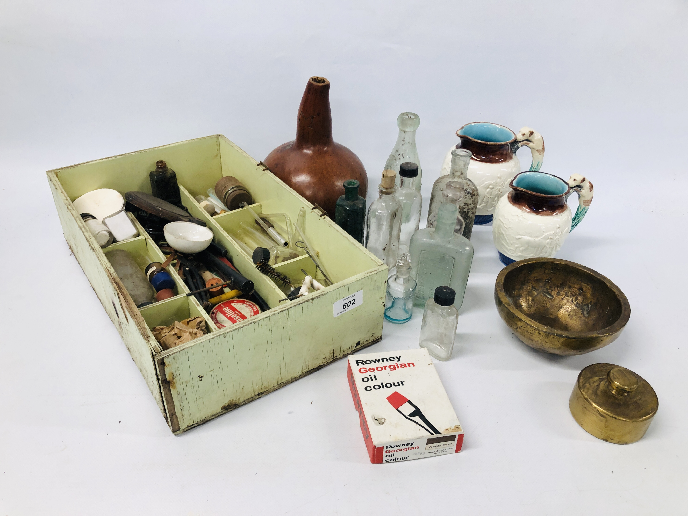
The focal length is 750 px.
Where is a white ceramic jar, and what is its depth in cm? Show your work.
Location: (494, 160)
Edges: (476, 223), (509, 129)
Size in the image = √((509 - 476)² + (223 - 129)²) = 100 px
Actual size ≈ 12.1 cm
Depth = focal length × actual size / size in the image = 750 × 12.1 / 100 = 90.8 cm
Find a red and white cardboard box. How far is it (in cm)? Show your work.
Location: (403, 406)
Edges: (364, 354), (437, 455)
Size in the image = √((437 - 364)² + (455 - 354)²) = 125 px
Actual size ≈ 11.0 cm
Depth = focal length × actual size / size in the image = 750 × 11.0 / 125 = 66.0 cm
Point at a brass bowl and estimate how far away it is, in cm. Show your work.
Location: (561, 306)
Edges: (495, 287), (625, 324)
Size in the image = √((625 - 495)² + (324 - 287)²) = 135 px
Actual size ≈ 14.1 cm
Depth = focal length × actual size / size in the image = 750 × 14.1 / 135 = 78.3 cm
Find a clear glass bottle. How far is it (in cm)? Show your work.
Location: (440, 257)
Edges: (424, 305), (447, 203)
Size in the image = √((447 - 424)² + (305 - 203)²) = 105 px
Actual size ≈ 10.9 cm
Depth = focal length × actual size / size in the image = 750 × 10.9 / 105 = 77.9 cm
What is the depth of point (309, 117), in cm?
87.9
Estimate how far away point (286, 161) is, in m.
0.900
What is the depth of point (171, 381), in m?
0.633
